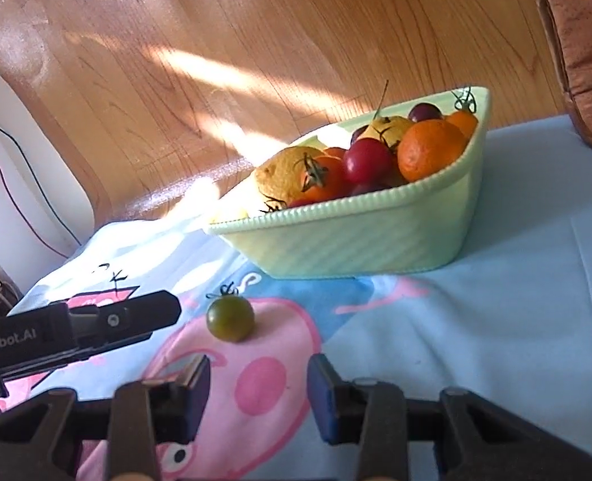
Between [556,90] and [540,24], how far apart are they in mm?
62

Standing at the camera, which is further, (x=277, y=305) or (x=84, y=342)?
(x=277, y=305)

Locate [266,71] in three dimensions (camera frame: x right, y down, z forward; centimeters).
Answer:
(-2.8, -18.0, 42.3)

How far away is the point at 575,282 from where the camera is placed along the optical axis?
5.90 inches

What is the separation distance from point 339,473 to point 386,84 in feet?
1.188

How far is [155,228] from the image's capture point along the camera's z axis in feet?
1.706

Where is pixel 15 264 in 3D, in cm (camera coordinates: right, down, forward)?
(-52.2, 4.0, 66.3)

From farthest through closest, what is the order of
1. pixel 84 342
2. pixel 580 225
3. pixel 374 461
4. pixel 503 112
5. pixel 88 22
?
1. pixel 88 22
2. pixel 503 112
3. pixel 580 225
4. pixel 84 342
5. pixel 374 461

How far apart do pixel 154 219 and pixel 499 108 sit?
1.508 feet

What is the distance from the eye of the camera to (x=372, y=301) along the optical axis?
0.679 ft

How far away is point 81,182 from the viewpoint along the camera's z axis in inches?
25.58

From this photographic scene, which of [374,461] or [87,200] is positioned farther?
[87,200]

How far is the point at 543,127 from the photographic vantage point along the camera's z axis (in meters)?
0.296

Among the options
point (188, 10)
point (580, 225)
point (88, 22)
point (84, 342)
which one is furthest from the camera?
point (88, 22)

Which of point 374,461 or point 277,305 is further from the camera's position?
point 277,305

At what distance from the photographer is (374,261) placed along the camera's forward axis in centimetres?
21.4

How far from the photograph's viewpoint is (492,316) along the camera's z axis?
15.9 cm

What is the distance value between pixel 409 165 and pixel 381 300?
0.067 meters

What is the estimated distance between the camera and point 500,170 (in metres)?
0.264

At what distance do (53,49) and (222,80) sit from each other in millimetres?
278

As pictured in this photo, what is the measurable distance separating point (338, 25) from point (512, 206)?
0.250 metres

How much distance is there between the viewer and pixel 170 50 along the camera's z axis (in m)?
0.443

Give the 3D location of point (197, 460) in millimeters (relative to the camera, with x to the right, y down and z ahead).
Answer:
(-42, 96, 163)
